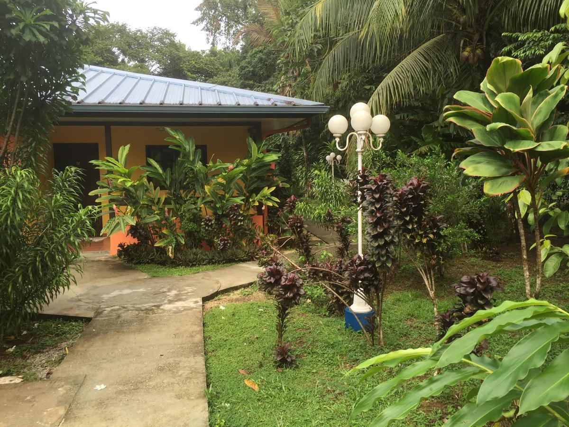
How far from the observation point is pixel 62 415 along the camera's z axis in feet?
9.78

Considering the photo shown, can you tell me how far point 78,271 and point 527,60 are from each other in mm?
7106

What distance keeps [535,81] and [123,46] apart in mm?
31629

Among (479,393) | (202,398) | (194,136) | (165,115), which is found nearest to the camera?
(479,393)

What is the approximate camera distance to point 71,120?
8625 millimetres

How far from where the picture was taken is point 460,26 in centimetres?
769

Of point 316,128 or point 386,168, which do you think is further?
point 316,128

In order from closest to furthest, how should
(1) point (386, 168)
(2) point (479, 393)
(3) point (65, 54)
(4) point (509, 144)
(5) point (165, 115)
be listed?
(2) point (479, 393)
(4) point (509, 144)
(3) point (65, 54)
(1) point (386, 168)
(5) point (165, 115)

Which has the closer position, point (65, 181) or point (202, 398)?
point (202, 398)

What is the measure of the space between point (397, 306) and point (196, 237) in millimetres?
4188

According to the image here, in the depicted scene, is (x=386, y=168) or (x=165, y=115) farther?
(x=165, y=115)

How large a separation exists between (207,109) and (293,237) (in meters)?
2.94

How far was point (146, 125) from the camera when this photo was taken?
29.2ft

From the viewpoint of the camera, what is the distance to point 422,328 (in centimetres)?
474

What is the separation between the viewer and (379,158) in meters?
7.09

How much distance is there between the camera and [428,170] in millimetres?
5934

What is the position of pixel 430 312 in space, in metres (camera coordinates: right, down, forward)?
(1.73, 1.17, 5.20)

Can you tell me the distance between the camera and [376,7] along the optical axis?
7.26m

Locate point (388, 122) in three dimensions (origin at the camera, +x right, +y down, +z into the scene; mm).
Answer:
(1197, -1055, 5082)

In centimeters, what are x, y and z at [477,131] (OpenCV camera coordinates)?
(113, -48, 256)

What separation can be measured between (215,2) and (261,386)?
98.3 feet

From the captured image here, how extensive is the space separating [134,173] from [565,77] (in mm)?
8310

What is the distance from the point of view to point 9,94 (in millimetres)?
4359
